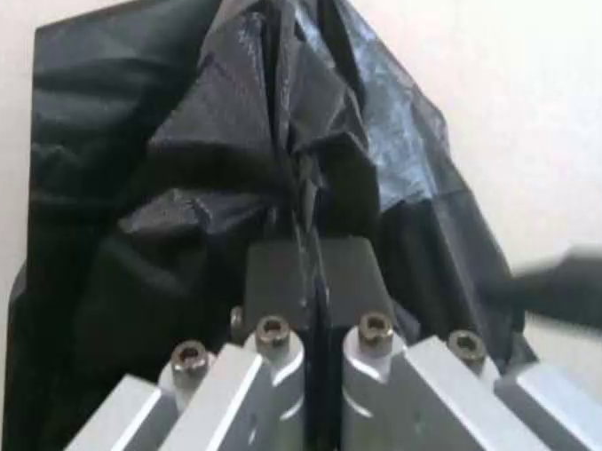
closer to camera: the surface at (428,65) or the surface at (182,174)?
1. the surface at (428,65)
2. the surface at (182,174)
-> 2.
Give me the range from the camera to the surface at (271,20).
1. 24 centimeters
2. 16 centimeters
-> 2.
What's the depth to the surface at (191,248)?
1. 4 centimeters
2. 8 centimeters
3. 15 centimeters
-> 3.
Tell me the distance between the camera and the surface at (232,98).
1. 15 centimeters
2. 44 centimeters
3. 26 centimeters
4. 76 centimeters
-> 1.
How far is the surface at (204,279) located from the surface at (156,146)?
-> 4 centimeters
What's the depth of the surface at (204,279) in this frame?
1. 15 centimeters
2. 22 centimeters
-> 1.
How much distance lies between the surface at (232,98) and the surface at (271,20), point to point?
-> 3 centimeters
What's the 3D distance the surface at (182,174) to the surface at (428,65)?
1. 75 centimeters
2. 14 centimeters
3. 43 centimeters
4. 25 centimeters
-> 4.
